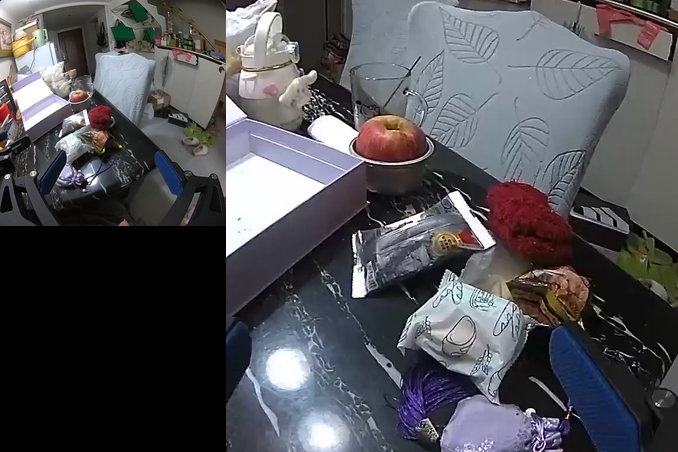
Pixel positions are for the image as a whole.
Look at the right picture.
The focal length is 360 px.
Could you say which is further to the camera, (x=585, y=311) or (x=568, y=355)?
(x=585, y=311)

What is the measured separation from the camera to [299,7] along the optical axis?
9.397 feet

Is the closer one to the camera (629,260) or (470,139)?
(470,139)

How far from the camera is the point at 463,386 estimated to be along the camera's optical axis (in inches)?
9.79

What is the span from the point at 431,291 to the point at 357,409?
12.9 centimetres

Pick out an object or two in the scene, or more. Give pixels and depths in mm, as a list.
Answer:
- black marble tabletop (279, 407): 213 mm

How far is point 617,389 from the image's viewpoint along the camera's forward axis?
0.245 ft

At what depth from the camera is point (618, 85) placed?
1.434 ft

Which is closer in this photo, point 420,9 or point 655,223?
point 420,9

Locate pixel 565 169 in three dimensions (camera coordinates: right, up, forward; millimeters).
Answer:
(172, 82, 524)

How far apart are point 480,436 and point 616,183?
1.648 m

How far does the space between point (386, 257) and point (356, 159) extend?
131 mm

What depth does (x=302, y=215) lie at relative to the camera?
0.307 metres

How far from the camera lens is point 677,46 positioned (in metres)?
1.138

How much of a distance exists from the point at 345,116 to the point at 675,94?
135.1cm

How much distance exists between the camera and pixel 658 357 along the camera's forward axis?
28.7 centimetres

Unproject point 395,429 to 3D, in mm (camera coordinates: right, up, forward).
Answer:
(-34, -140, 219)

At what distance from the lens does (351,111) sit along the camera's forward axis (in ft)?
2.012
